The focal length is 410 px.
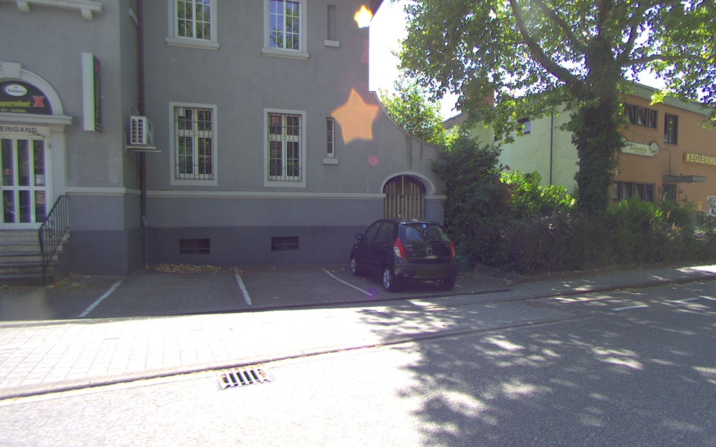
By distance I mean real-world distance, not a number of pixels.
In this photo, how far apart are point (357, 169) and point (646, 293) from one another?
319 inches

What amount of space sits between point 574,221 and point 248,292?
9.01 m

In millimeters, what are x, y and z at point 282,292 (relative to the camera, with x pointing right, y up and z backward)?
(-1509, -1325, -8288)

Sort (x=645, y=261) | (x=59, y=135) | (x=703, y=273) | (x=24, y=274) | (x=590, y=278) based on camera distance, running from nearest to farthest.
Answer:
(x=24, y=274) → (x=59, y=135) → (x=590, y=278) → (x=703, y=273) → (x=645, y=261)

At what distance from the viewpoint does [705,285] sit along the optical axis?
31.6 feet

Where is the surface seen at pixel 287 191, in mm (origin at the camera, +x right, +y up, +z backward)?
(-2077, 905, -12271)

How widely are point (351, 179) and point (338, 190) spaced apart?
1.76ft

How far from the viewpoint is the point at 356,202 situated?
12.8m

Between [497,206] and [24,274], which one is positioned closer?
[24,274]

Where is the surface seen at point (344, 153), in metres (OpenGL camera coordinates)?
(-0.40, 2.09, -12.75)

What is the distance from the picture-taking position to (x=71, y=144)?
955 centimetres

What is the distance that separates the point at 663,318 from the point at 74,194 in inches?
468

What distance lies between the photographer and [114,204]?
9.79 meters

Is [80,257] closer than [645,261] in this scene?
Yes

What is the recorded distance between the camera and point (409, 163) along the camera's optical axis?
1324 centimetres

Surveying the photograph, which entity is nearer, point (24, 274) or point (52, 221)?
point (24, 274)

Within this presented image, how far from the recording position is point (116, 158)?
9.78 meters

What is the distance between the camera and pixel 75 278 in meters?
9.08

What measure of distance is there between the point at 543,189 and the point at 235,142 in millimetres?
12126

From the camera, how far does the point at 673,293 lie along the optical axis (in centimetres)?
861

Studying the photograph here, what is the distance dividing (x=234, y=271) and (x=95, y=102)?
486cm

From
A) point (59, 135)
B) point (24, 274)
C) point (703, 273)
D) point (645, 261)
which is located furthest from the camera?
point (645, 261)

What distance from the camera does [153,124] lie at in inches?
446
